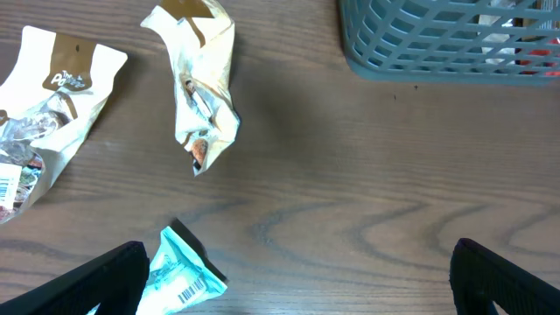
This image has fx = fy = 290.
larger camera distance the spot at (x=334, y=266) or the spot at (x=479, y=77): The spot at (x=479, y=77)
larger camera distance the spot at (x=390, y=219) or the spot at (x=323, y=45): The spot at (x=323, y=45)
larger camera distance the spot at (x=79, y=56) or the spot at (x=24, y=163): The spot at (x=79, y=56)
distance from camera to the spot at (x=63, y=137): 29 centimeters
dist the spot at (x=390, y=219) to the spot at (x=323, y=45): 25 centimeters
